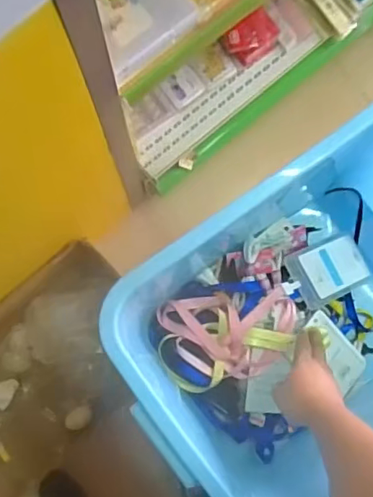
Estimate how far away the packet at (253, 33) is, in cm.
113.9
